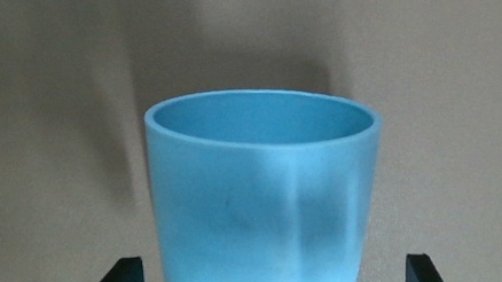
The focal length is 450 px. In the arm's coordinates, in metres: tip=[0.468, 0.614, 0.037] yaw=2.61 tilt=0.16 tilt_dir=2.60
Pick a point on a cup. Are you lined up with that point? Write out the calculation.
Cup: pixel (263, 172)
Going straight down, the gripper lands at: (276, 264)
Error right in the picture ≈ -0.006 m
Error up in the picture ≈ 0.046 m
Picture right, in the arm's axes = (cos(yaw), sin(yaw)) = (cos(2.61), sin(2.61)) = (-0.862, 0.507)
Picture up, in the arm's axes = (-sin(yaw), cos(yaw)) = (-0.507, -0.862)
Move = error right * picture right + error up * picture up = -0.006 * (-0.862, 0.507) + 0.046 * (-0.507, -0.862) = (-0.018, -0.043) m
Target = tip + move = (0.468, 0.614) + (-0.018, -0.043) = (0.450, 0.571) m
Distance to move = sqrt((-0.018)^2 + (-0.043)^2) = 0.047 m
Lined up (within 0.02 m)? 0.047 >= 0.02, so no
